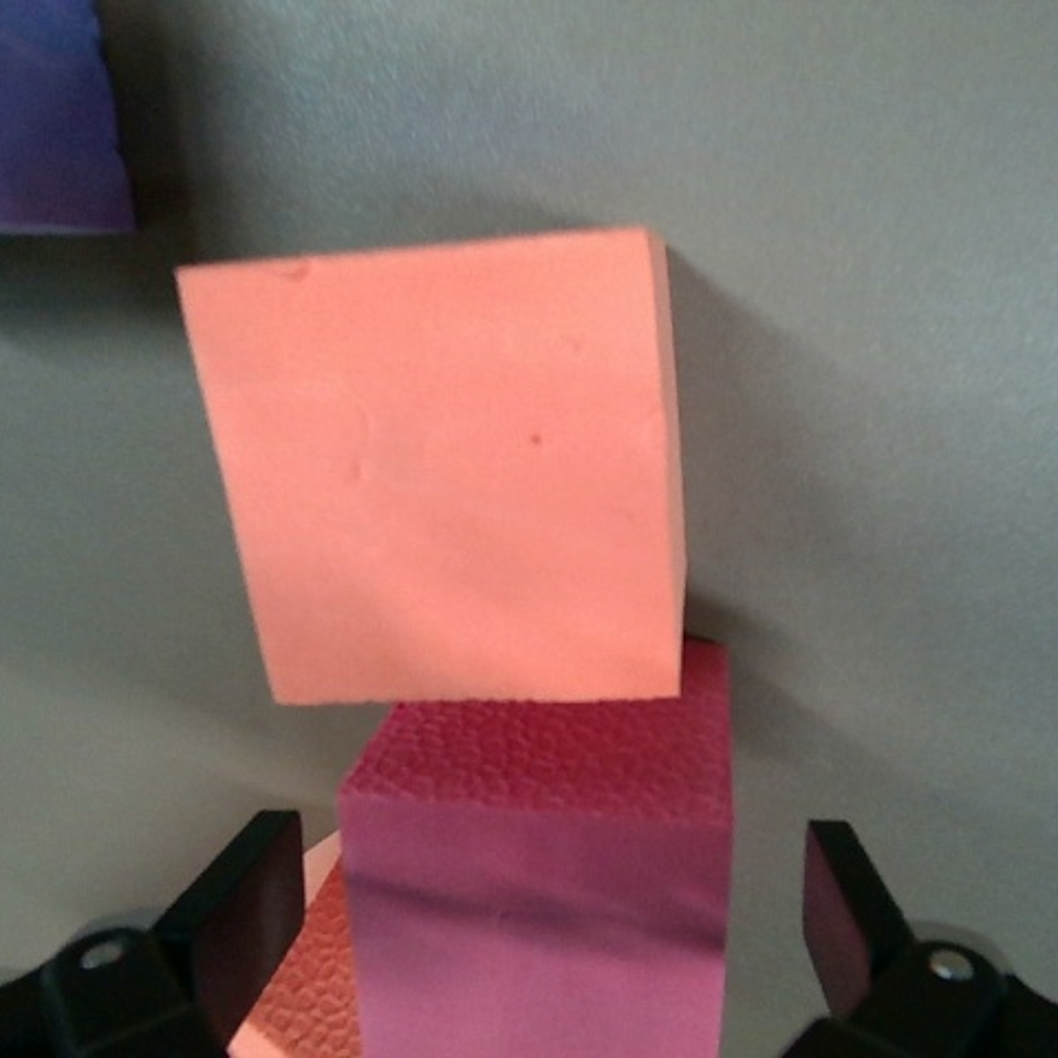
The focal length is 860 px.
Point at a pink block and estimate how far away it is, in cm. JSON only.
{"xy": [536, 849], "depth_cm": 11.6}
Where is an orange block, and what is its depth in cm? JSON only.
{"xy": [448, 430], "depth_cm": 10.9}
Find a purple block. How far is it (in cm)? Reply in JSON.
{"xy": [7, 120], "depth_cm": 13.2}
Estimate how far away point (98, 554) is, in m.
0.187
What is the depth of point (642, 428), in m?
0.107
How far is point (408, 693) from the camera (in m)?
0.120
